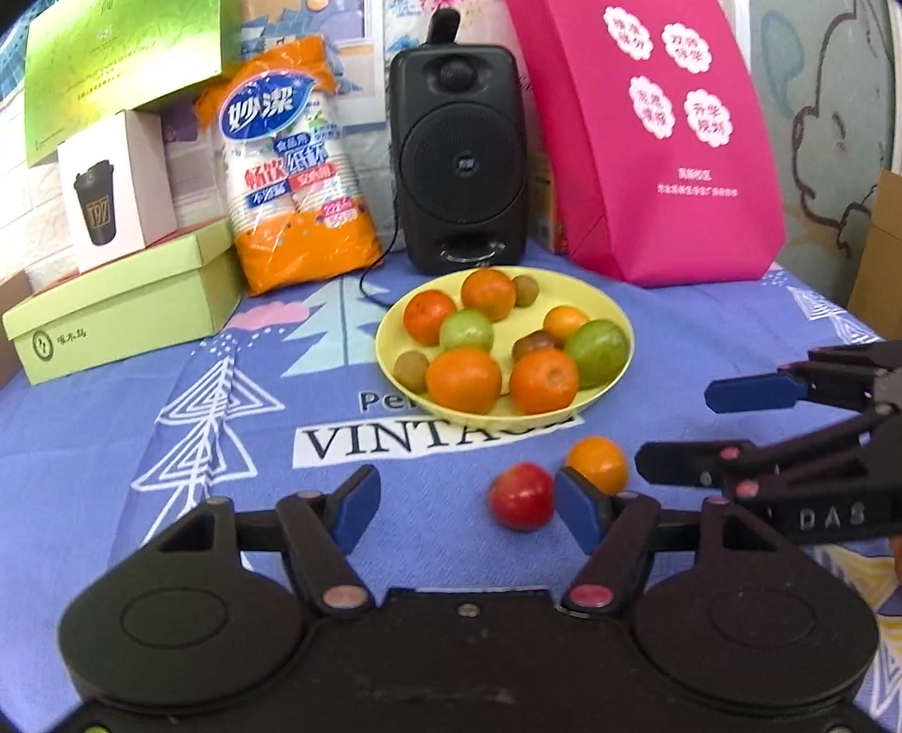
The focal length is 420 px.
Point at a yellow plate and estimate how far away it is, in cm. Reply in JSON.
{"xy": [558, 288], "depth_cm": 35.4}
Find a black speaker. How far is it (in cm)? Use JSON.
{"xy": [458, 128], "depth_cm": 33.7}
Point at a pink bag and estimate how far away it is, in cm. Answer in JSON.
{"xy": [655, 136], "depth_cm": 34.5}
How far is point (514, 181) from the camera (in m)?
0.37
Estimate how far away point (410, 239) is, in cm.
39.3
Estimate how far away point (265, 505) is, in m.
0.19
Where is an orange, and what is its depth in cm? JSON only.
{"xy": [461, 378], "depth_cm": 23.7}
